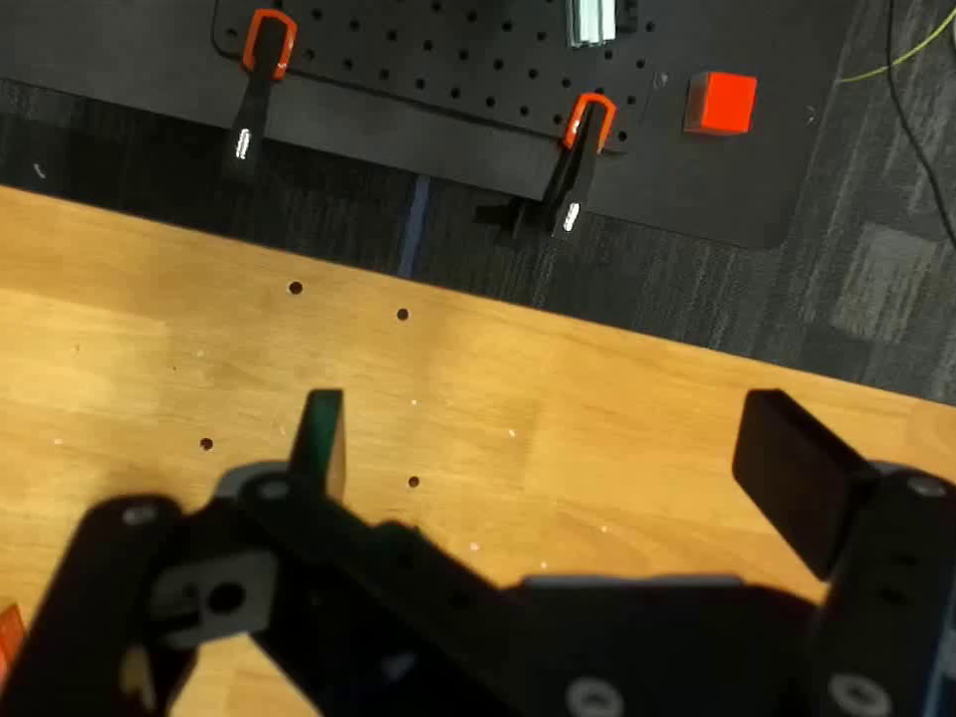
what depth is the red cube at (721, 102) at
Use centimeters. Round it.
55 centimeters

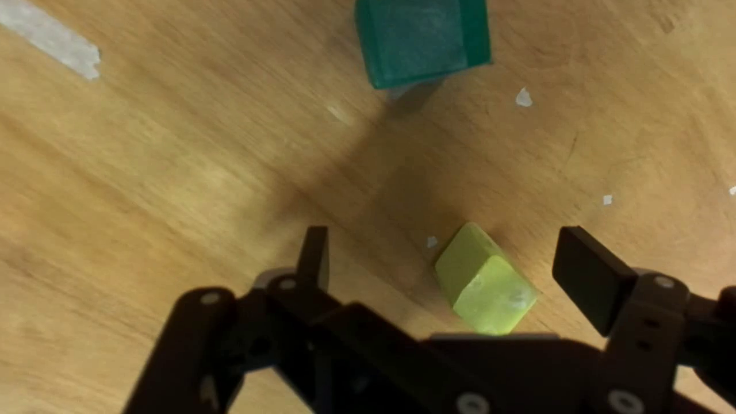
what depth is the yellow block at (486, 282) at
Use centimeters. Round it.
16 centimeters

